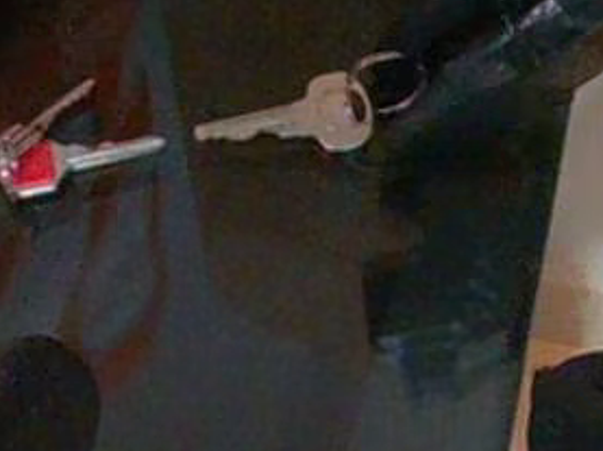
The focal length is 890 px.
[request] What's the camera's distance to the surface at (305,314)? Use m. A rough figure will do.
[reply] Roughly 0.24 metres
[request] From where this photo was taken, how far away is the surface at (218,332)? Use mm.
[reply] Roughly 238 millimetres
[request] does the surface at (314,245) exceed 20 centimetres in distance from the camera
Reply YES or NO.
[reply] YES
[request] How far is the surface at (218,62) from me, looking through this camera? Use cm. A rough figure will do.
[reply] Roughly 30 centimetres
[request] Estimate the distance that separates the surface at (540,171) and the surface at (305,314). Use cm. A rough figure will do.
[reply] Roughly 9 centimetres
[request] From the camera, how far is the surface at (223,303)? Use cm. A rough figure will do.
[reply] Roughly 24 centimetres
